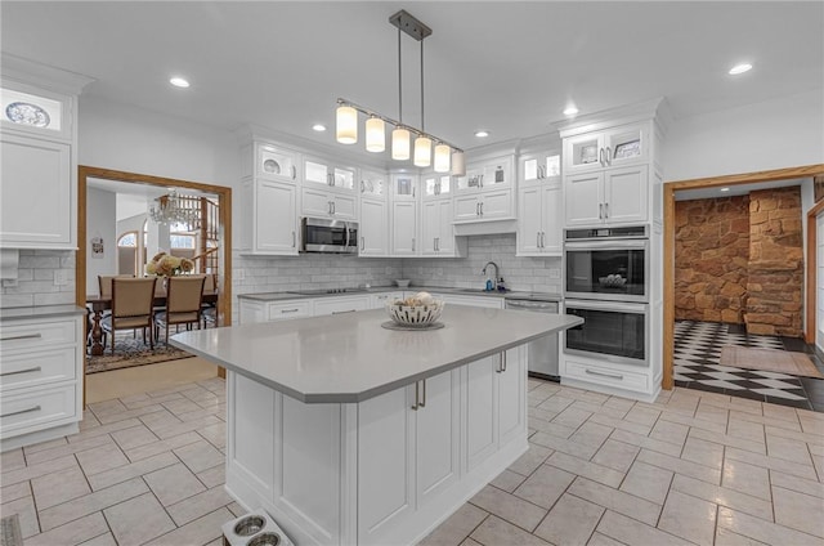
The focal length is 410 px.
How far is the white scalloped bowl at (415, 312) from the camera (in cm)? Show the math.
Edge pixels: (388, 310), (443, 309)
True size ≈ 29.6 cm
Apparent size = √((443 - 388)² + (310 - 309)²) = 55 px
Distance = focal length × true size / apparent size = 410 × 29.6 / 55 = 220.7 cm
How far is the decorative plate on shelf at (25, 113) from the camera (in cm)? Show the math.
Edge pixels: (4, 110), (50, 118)
True size ≈ 32.8 cm
Apparent size = √((50 - 4)² + (118 - 110)²) = 47 px
Distance = focal length × true size / apparent size = 410 × 32.8 / 47 = 286.1 cm
